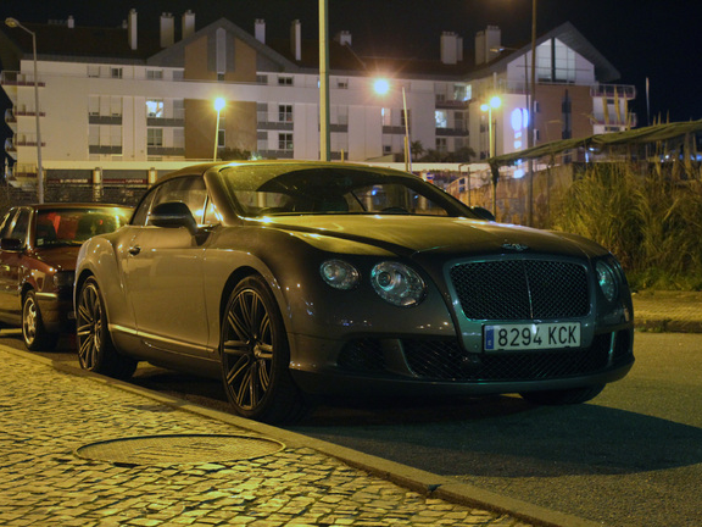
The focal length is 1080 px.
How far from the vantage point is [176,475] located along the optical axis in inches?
192

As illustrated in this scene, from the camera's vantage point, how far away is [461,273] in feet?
19.5

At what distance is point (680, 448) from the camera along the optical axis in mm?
5668

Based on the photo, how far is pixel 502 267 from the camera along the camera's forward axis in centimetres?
606

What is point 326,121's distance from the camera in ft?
55.5

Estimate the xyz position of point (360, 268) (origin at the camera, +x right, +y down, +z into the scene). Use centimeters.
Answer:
(5, 3, 591)

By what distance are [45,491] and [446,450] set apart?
2080 millimetres

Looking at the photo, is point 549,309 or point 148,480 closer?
point 148,480

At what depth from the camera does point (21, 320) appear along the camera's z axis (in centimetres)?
1190

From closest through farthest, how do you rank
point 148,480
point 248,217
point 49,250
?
point 148,480, point 248,217, point 49,250

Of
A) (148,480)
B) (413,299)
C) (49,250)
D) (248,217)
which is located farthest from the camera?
(49,250)

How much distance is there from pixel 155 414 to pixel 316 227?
152 centimetres

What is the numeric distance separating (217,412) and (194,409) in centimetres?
26

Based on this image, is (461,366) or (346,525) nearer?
(346,525)

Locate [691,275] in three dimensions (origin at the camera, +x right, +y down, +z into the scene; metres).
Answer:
(5.26, 0.18, 16.59)

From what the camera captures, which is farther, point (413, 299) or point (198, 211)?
point (198, 211)

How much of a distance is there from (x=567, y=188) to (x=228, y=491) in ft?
52.0

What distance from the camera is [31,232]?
1202cm

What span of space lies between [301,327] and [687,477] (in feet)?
7.17

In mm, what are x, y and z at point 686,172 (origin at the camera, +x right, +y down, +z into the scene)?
(5436, -1470, 17406)

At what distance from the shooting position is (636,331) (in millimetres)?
12555

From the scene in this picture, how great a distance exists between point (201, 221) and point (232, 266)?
2.83 ft

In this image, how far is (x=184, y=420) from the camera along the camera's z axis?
6355 millimetres
